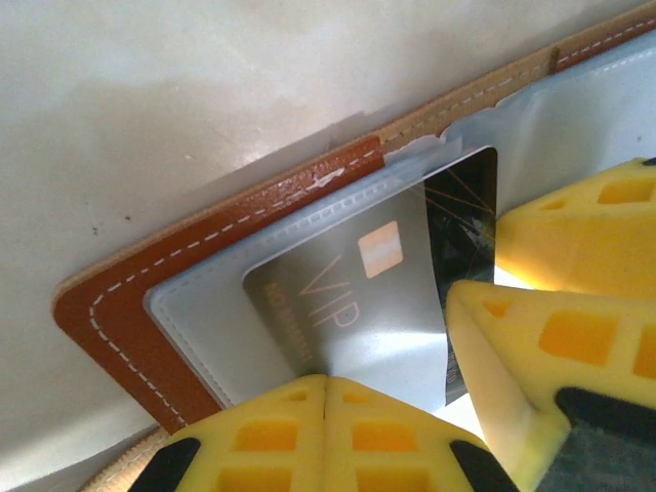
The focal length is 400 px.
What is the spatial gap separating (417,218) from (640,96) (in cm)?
6.9

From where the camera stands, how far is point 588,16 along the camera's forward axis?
0.09m

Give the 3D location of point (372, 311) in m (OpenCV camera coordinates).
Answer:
(0.011, 0.013, 0.086)

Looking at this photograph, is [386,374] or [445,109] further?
[386,374]

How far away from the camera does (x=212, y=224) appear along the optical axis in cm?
6.3

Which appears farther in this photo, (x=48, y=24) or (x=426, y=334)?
(x=426, y=334)

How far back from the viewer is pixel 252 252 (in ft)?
0.21

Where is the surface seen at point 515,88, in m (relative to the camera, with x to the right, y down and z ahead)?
(0.039, -0.033, 0.081)

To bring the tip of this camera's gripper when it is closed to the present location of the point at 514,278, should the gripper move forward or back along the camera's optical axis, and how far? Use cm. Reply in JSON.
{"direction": "forward", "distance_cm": 1.7}

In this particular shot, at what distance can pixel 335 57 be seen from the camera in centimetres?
6.3

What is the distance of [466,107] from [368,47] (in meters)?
0.03

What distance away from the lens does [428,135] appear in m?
0.07

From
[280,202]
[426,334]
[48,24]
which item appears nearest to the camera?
[48,24]

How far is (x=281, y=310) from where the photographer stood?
7.4 centimetres

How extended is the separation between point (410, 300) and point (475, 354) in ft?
0.06

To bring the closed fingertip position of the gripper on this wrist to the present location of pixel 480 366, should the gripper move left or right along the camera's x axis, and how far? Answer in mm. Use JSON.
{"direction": "right", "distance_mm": 30}

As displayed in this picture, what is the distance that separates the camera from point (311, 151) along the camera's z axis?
0.07 m

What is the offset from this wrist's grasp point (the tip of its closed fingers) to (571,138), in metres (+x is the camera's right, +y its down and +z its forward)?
(0.058, -0.060, 0.001)

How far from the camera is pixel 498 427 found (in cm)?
7.2

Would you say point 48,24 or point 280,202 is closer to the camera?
point 48,24

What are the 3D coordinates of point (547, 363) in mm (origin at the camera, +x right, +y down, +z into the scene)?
(35, 18, 62)

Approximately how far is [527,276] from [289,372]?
0.07 m

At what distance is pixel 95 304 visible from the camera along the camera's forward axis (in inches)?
2.32

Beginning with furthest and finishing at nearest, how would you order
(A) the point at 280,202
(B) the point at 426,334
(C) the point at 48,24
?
(B) the point at 426,334
(A) the point at 280,202
(C) the point at 48,24

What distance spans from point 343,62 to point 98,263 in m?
0.05

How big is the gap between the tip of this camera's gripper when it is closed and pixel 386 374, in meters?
0.02

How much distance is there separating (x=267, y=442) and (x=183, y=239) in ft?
0.13
